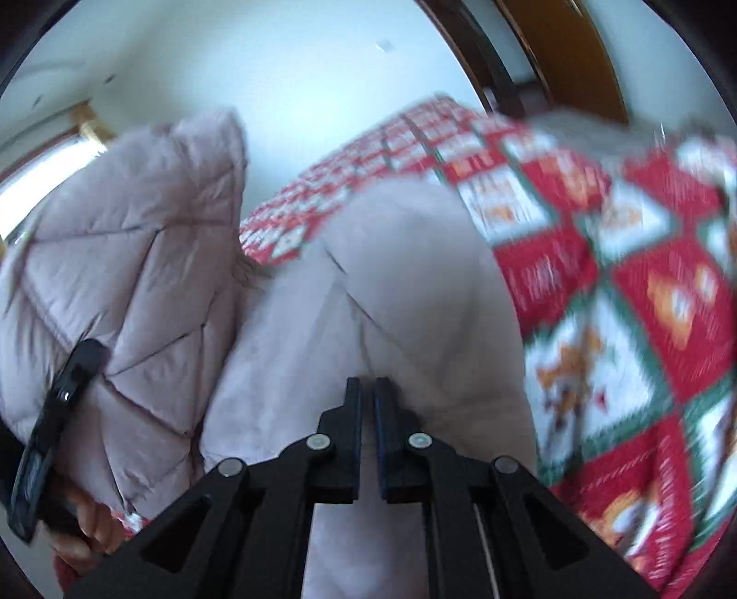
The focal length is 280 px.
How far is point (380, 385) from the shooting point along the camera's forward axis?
9.8cm

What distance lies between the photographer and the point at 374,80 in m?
1.51

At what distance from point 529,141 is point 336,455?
0.40 m

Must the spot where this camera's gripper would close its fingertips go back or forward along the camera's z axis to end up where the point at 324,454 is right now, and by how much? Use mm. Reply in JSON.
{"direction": "back", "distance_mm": 61}

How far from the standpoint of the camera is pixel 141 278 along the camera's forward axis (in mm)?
117

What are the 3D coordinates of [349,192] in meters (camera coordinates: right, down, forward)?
(-0.022, -0.234, 0.519)

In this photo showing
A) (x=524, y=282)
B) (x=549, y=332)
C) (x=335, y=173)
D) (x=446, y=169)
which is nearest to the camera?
(x=549, y=332)

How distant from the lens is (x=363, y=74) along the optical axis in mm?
1477

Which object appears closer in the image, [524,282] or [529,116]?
[524,282]

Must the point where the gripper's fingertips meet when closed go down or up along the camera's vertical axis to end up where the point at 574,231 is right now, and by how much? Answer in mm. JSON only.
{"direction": "up", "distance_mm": 96}

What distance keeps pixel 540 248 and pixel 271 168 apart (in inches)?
91.46

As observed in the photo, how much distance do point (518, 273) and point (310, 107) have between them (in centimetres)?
216.5

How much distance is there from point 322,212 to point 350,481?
0.54 metres

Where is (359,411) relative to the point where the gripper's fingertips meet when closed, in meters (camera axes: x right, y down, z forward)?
(-0.001, -0.003, -0.038)

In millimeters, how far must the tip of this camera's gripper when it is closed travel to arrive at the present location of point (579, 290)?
138

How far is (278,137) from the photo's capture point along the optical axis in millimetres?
1833

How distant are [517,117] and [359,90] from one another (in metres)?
1.30

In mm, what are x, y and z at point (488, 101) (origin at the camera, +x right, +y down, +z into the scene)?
(960, -1584, 1522)

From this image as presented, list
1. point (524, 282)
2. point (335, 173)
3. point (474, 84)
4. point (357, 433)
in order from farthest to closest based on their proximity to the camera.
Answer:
point (474, 84) > point (335, 173) > point (524, 282) > point (357, 433)

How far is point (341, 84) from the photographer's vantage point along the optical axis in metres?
1.54

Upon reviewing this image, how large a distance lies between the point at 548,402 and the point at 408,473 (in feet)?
0.29

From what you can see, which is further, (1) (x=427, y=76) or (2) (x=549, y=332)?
(1) (x=427, y=76)

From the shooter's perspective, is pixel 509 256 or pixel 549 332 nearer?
pixel 549 332

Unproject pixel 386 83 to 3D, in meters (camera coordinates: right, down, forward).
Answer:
(0.180, -1.624, 1.517)

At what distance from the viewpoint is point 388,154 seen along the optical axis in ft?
1.81

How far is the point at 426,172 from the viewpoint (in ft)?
1.23

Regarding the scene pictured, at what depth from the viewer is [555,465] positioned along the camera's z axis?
88mm
